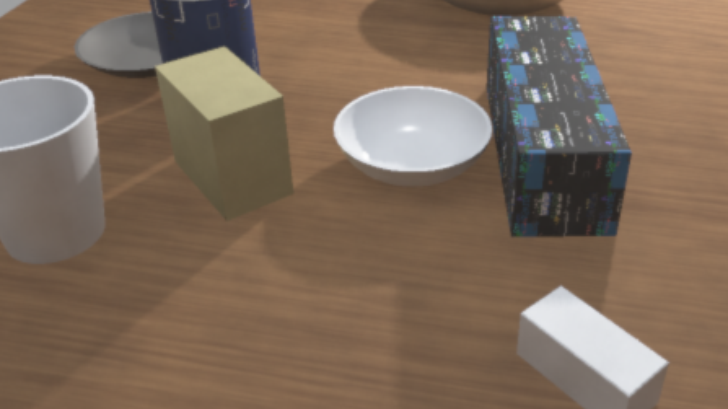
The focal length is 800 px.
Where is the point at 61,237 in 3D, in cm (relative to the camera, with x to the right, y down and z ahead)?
(-18.4, 1.9, 51.9)

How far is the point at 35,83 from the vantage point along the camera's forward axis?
0.529 meters

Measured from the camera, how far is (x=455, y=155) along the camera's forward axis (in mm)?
597

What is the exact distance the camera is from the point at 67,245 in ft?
1.726

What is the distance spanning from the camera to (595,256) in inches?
20.05

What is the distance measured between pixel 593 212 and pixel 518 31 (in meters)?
0.179

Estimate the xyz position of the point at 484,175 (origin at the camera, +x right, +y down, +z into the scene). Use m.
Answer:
(0.090, -0.022, 0.584)

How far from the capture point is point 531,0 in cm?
74.0

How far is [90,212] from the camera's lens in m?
0.527

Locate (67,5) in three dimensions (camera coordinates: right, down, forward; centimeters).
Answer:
(-29.7, -20.2, 84.1)

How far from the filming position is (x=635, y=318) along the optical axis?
0.465 meters

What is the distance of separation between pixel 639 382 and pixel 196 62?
36.0cm

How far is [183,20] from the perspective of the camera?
600mm

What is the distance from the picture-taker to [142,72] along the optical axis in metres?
0.685
